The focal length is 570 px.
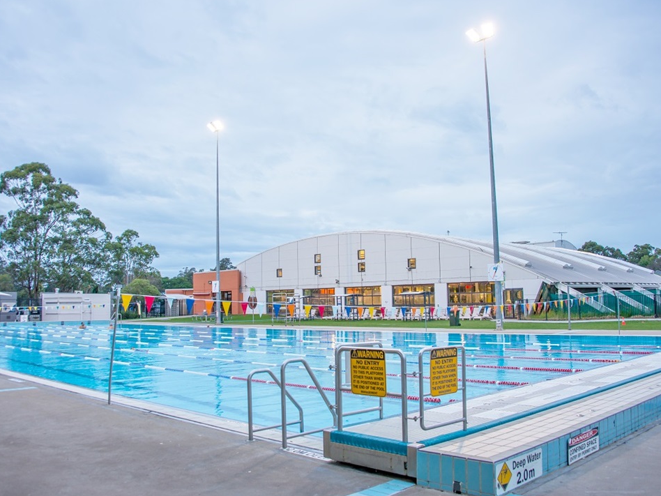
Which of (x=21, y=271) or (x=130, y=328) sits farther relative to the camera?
(x=21, y=271)

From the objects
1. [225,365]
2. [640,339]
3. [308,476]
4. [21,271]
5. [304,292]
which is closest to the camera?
[308,476]

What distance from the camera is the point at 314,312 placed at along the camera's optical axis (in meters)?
48.7

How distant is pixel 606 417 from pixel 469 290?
1439 inches

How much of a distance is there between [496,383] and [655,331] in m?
13.4

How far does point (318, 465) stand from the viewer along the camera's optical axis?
241 inches

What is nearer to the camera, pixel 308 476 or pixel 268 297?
pixel 308 476

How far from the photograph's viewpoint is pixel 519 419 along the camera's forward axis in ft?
22.2

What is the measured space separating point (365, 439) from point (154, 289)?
58861mm

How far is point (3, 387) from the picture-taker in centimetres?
1182

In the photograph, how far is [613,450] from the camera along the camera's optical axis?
6.31 meters

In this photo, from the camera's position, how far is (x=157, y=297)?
1218 centimetres

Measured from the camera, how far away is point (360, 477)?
570 cm

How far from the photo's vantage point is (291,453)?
659 cm

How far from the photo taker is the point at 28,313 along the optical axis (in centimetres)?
5819

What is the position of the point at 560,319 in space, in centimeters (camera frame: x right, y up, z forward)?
(1353, -419, 3392)

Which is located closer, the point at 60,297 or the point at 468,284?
the point at 468,284

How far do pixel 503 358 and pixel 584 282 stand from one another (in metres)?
27.9

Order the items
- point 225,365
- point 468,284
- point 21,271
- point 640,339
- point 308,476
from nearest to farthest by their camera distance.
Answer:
point 308,476
point 225,365
point 640,339
point 468,284
point 21,271

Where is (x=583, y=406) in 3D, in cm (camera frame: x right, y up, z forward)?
(326, -203, 742)

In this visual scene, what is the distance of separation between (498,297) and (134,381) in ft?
62.0

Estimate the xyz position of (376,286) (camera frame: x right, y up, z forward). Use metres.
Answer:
(3.81, -3.21, 47.90)

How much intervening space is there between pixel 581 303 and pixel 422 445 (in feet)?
107
